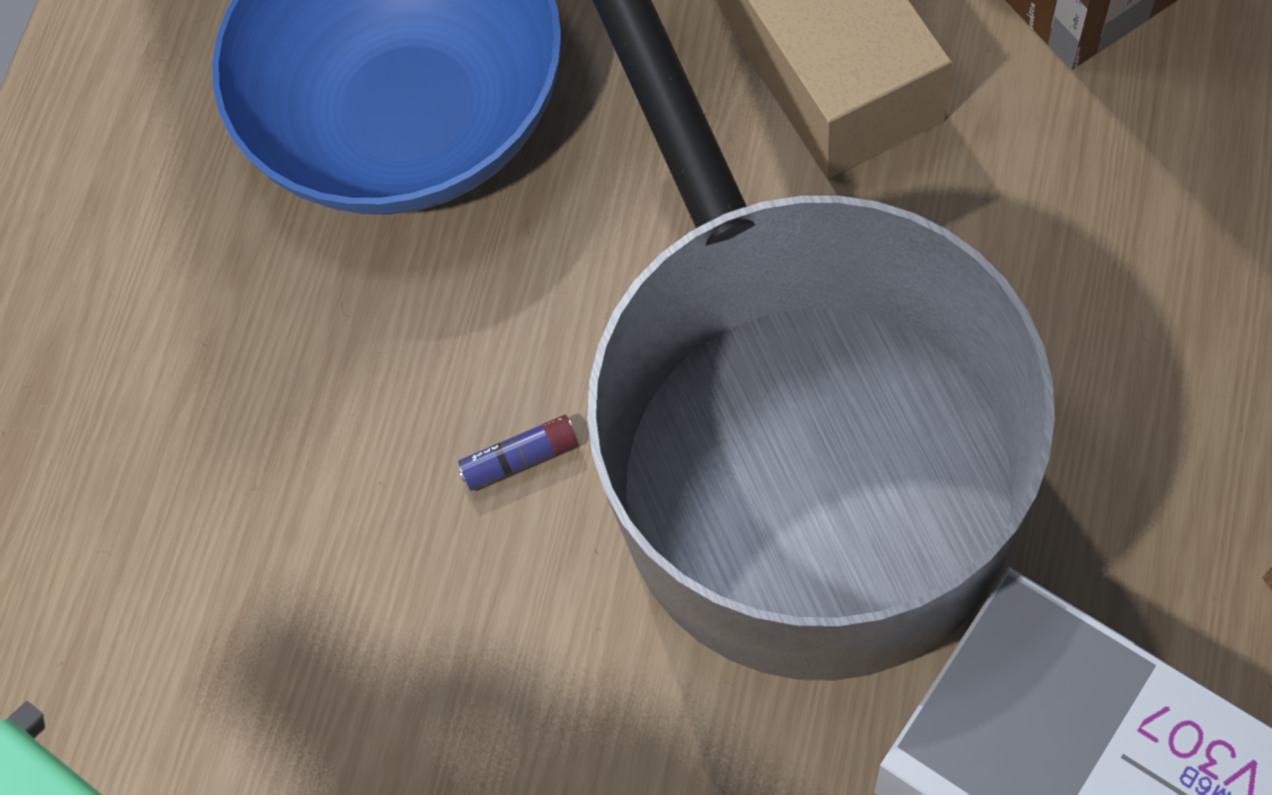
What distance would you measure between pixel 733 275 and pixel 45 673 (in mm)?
331

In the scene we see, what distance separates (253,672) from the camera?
711 mm

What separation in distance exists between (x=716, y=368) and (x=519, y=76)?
171 millimetres

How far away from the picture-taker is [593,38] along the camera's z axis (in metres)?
0.813

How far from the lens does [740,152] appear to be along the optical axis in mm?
782

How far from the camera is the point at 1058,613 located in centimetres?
62.9

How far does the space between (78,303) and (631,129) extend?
0.264 meters

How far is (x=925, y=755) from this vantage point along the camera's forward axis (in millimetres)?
614

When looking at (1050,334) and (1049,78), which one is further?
(1049,78)

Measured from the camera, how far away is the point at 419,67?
81.1 centimetres

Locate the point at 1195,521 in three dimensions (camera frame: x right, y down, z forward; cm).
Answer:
(22.7, 5.0, 69.9)

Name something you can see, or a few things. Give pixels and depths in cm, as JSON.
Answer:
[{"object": "battery", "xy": [518, 452], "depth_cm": 72.2}, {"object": "bowl", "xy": [384, 93], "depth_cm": 80.7}]

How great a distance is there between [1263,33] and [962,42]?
13.5 cm

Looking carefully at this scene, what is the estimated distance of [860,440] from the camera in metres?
0.721

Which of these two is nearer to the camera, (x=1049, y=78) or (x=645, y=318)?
(x=645, y=318)

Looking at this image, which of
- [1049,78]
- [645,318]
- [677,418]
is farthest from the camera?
[1049,78]

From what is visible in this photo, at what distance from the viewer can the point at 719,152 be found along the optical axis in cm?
67.5

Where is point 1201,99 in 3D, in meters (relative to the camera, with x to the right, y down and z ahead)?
(0.253, -0.133, 0.771)
